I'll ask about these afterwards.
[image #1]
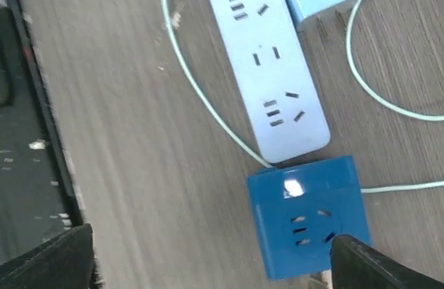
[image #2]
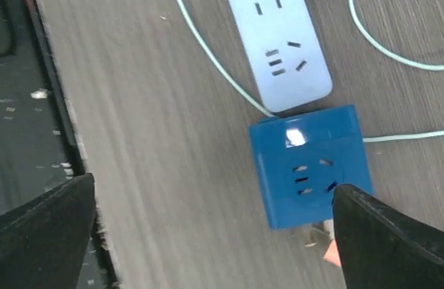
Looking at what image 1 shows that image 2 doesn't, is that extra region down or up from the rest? up
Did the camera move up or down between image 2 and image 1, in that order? up
